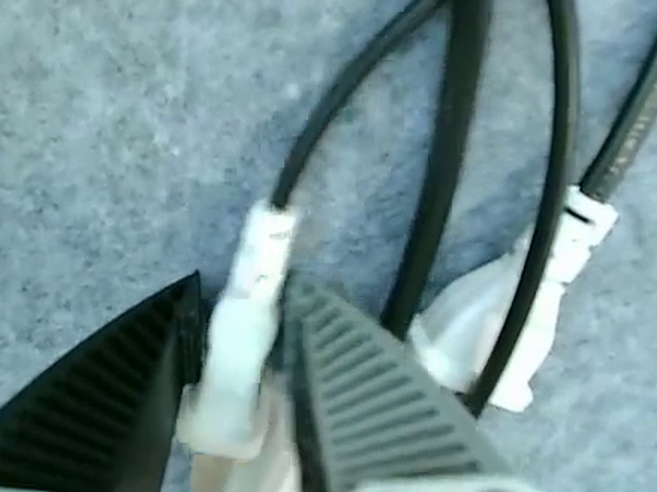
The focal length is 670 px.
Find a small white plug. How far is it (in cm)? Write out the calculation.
Position in the image: (225, 413)
Opposite edges: (216, 456), (262, 203)
Apparent size = sqrt((262 - 216)^2 + (456 - 203)^2) = 257 px
Physical size: about 4.4 cm
Distance from the camera = focal length * physical size / apparent size = 670 * 4.4 / 257 = 11.5 cm
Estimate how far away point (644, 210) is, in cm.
11.2
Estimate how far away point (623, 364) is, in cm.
12.7
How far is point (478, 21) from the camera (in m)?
0.095
